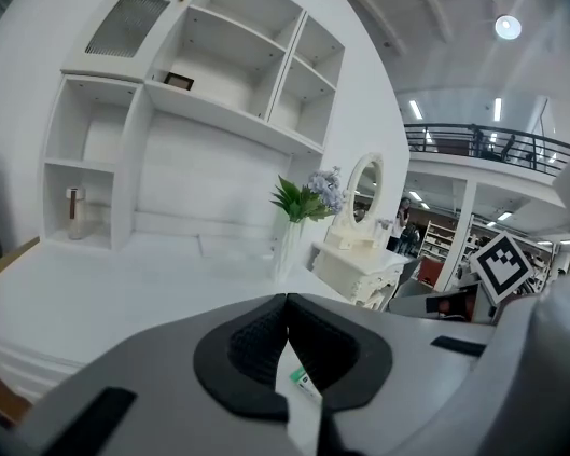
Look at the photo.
how far away is the spot at (x=371, y=147) from the camera in this shot
(in cm) Return JSON.
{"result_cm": 124.5}

how far away is the spot at (x=337, y=83) from the camera in this shot
(in cm) Return JSON.
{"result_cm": 57.6}

how far away is the spot at (x=286, y=168) from the camera in this shot
(in cm) Return JSON.
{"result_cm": 84.6}

how far away is the spot at (x=398, y=139) from the camera in this shot
(in cm) Return JSON.
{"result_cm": 152.3}

how far away is the spot at (x=186, y=231) from the camera in this shot
(in cm) Return JSON.
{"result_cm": 65.9}

